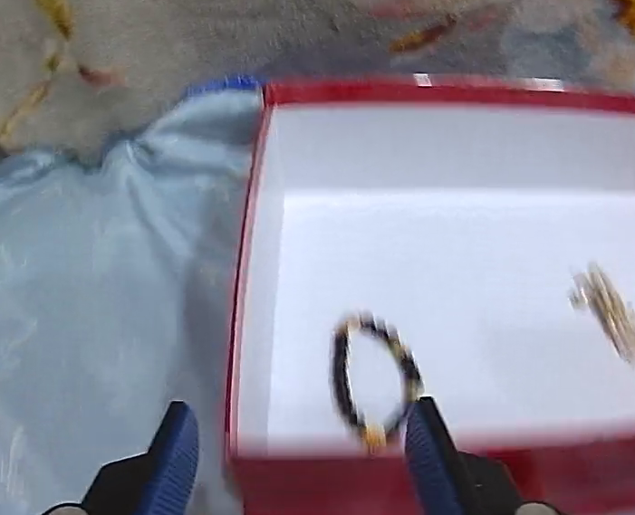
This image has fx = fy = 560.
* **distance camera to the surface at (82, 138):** 45.8 cm
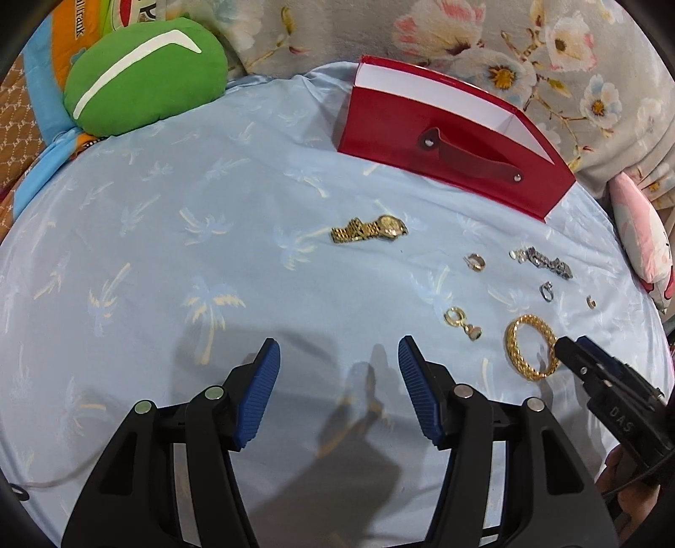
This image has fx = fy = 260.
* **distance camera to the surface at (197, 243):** 17.3 cm
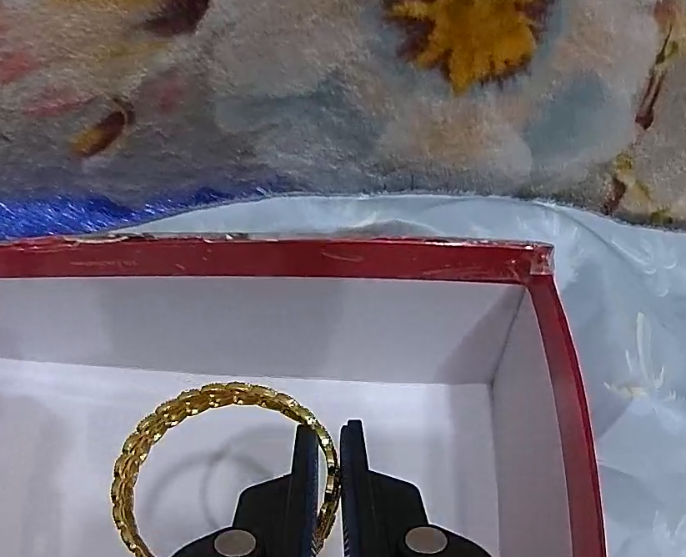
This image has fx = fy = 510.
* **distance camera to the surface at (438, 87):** 22.5 cm
